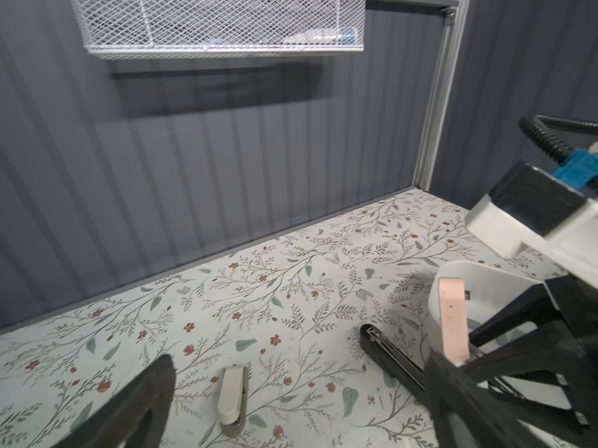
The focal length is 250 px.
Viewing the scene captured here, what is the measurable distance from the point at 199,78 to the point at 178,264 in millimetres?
356

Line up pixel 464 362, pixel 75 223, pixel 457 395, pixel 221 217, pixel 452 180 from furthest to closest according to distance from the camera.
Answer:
pixel 452 180 → pixel 221 217 → pixel 75 223 → pixel 464 362 → pixel 457 395

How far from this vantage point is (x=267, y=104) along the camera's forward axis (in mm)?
511

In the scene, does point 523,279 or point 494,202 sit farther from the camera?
point 523,279

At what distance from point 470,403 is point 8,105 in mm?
556

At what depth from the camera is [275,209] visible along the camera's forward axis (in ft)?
2.056

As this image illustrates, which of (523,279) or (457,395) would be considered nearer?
(457,395)

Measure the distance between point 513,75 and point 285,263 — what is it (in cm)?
65.3

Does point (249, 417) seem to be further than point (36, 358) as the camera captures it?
No

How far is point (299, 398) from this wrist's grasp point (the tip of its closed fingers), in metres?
0.264

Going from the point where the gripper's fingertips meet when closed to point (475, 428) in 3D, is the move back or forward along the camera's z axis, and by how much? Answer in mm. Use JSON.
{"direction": "back", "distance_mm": 25}

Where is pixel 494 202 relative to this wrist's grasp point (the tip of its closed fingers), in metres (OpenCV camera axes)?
(0.112, -0.062, 0.049)

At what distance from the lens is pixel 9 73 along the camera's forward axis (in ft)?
1.087

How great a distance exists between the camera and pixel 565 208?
126mm

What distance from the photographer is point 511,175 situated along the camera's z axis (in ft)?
0.454

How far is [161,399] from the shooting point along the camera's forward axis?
0.281ft

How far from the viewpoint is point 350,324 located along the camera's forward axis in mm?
394

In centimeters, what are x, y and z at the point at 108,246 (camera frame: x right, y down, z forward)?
(-35.9, 4.1, 47.5)

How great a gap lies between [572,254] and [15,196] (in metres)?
0.628

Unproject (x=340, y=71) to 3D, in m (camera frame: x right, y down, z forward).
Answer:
(0.092, -0.317, 0.560)

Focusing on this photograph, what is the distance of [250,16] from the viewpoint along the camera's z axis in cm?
35.1

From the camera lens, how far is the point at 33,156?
374mm

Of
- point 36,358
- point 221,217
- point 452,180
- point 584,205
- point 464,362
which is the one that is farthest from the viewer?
point 452,180

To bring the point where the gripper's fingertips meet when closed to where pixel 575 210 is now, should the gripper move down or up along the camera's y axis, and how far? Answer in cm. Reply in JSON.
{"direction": "up", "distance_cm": 5.7}

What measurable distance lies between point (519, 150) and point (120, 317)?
904 mm

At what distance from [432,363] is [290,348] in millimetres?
309

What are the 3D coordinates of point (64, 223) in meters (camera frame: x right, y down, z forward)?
(-0.398, -0.001, 0.426)
